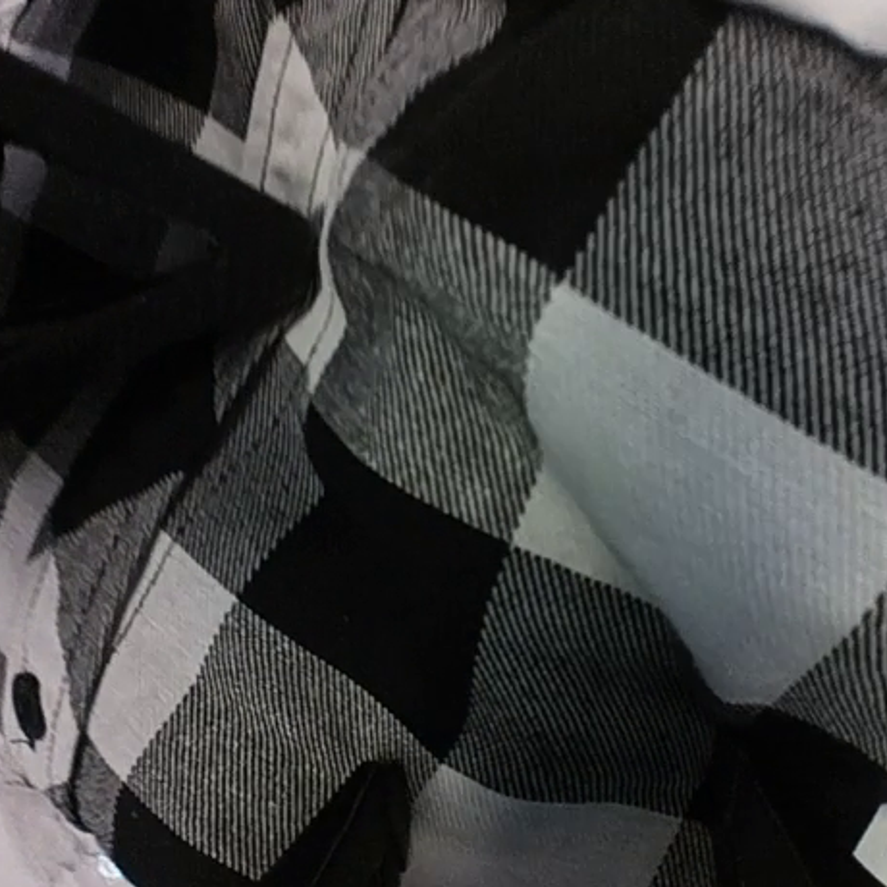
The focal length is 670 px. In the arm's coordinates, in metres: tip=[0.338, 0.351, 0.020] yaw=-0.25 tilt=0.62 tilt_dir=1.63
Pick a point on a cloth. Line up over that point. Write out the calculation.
Cloth: pixel (467, 544)
Going straight down, the gripper lands at: (550, 795)
Gap right in the picture ≈ -0.008 m
Gap up in the picture ≈ 0.039 m
Picture right, in the arm's axes = (cos(yaw), sin(yaw)) = (cos(-0.25), sin(-0.25)) = (0.969, -0.247)
Picture up, in the arm's axes = (-sin(yaw), cos(yaw)) = (0.247, 0.969)
Move = gap right · picture right + gap up · picture up = -0.008 · (0.969, -0.247) + 0.039 · (0.247, 0.969) = (0.002, 0.040) m
New position = tip + move = (0.338, 0.351) + (0.002, 0.040) = (0.340, 0.391) m
Length of the move = √(0.002² + 0.040²) = 0.040 m
Lined up already (within 0.02 m)? 0.040 ≥ 0.02, so no
